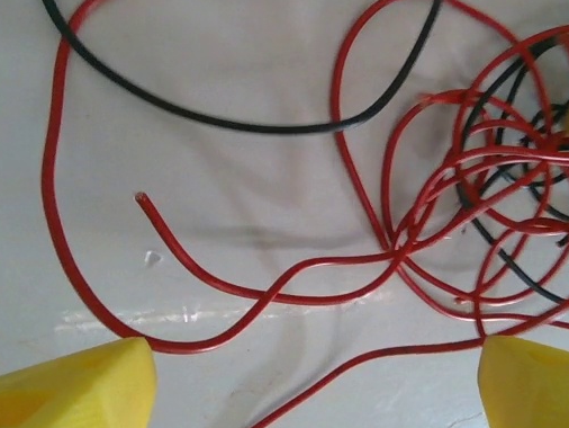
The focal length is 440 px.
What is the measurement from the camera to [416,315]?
0.204 m

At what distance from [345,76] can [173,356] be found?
125 millimetres

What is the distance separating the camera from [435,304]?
0.205 m

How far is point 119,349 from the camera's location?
0.286 feet

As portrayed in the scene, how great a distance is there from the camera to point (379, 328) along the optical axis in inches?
7.84

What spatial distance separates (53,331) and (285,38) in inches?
5.10

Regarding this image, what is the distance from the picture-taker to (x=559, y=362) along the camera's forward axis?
75 mm

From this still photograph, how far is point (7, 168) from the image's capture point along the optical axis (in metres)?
0.140

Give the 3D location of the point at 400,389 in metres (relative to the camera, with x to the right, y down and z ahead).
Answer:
(0.056, 0.083, 0.211)

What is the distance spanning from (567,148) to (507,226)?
4.3 centimetres

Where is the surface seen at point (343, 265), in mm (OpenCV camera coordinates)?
(25, 21, 186)

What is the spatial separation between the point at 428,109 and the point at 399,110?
0.015 metres

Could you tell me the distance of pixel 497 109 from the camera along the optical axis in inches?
7.57

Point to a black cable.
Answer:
[231,127]

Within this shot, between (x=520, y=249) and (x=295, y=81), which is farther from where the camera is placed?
(x=520, y=249)

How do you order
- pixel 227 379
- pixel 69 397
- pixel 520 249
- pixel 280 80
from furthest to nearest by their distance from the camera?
pixel 520 249
pixel 227 379
pixel 280 80
pixel 69 397

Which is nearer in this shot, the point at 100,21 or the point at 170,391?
the point at 100,21

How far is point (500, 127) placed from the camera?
7.45 inches
